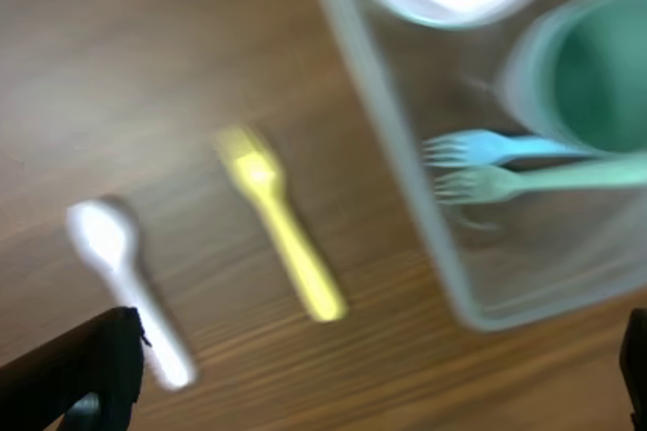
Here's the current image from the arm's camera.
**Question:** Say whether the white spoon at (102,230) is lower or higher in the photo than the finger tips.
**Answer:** higher

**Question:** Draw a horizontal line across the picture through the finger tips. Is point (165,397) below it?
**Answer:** yes

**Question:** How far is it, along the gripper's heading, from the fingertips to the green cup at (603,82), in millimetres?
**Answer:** 149 mm

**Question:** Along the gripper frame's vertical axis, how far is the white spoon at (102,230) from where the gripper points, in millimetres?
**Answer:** down by 130 mm

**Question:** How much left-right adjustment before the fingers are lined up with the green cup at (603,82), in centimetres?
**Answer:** right by 10.0 cm

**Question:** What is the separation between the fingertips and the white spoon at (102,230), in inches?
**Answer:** 12.8 in

